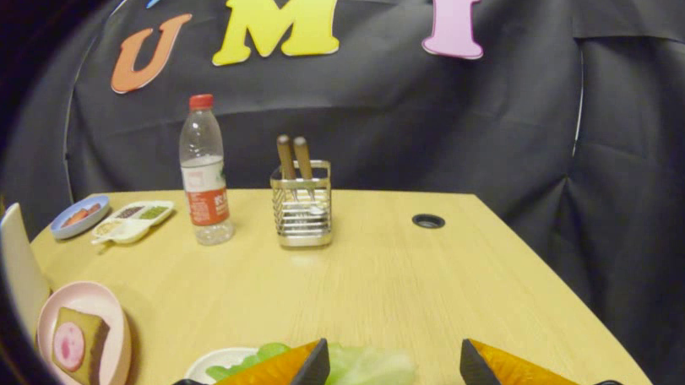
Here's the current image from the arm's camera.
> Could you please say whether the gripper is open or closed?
It is open.
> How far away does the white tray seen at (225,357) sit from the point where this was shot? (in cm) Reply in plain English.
The white tray seen at (225,357) sits about 16.3 centimetres away.
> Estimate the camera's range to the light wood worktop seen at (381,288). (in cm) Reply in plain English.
That's 27.6 centimetres.
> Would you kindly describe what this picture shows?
A robot gripper reaches over a light wooden table with a plastic bottle, a utensil basket, some leafy greens and small dishes of food, in front of a black cloth decorated with colourful letters.
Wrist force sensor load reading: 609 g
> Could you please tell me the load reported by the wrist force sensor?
609 g
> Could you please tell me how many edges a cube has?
12 edges
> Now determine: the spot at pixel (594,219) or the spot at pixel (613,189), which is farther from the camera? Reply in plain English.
The spot at pixel (594,219) is the more distant one.
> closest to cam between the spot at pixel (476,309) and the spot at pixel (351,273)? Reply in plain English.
The closer one is the spot at pixel (476,309).
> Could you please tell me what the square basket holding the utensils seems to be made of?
Metal
